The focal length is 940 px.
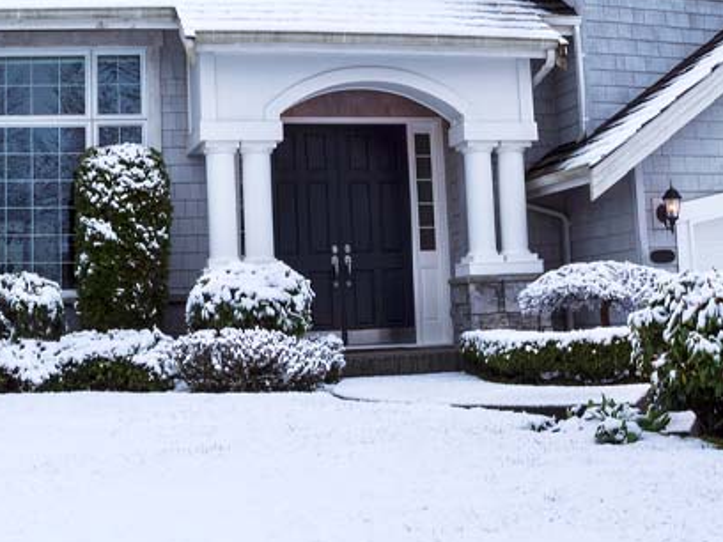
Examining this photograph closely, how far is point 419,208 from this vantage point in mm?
11835

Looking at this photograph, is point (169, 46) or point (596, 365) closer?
point (596, 365)

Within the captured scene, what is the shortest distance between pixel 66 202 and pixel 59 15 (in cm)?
207

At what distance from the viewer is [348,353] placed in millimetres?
10290

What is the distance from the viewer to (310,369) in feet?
27.2

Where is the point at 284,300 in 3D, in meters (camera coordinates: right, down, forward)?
(-0.73, 0.28, 8.89)

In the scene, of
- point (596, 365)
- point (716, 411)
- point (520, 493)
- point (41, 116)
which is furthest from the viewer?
point (41, 116)

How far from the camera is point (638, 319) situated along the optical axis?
6069 millimetres

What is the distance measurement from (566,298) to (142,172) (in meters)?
4.52

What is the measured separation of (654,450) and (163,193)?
6031mm

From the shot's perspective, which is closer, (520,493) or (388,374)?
(520,493)

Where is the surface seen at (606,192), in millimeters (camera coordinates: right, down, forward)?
(2902, -936, 11279)

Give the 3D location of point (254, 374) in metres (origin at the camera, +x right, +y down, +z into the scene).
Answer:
(-0.93, 0.90, 8.13)

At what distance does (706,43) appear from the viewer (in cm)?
1245

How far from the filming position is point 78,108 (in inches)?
417

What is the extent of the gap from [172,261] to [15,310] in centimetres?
208

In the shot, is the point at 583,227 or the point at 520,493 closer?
the point at 520,493

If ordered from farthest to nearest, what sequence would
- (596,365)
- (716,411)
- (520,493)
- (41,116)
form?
1. (41,116)
2. (596,365)
3. (716,411)
4. (520,493)

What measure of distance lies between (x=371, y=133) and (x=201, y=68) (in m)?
2.68

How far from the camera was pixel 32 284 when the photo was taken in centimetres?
915

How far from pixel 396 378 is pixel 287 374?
1.69 m

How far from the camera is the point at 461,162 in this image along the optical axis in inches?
446

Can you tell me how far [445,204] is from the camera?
466 inches
